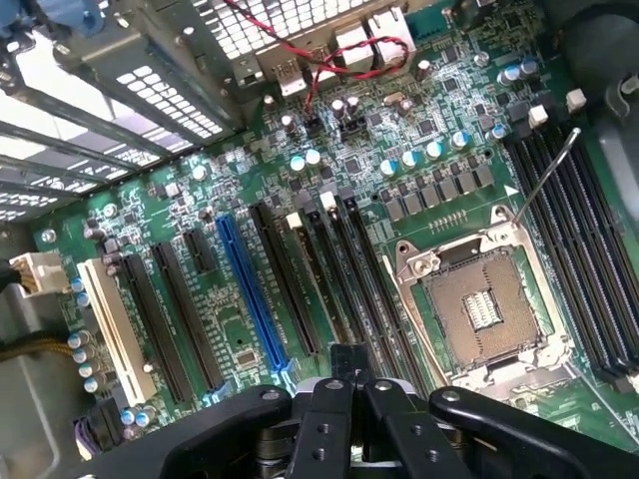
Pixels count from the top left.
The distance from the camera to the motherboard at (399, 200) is 21.9 cm.
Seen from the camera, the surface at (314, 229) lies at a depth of 22.2 cm.
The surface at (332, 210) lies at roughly 20.8 cm from the camera.
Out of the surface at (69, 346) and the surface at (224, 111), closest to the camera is the surface at (224, 111).
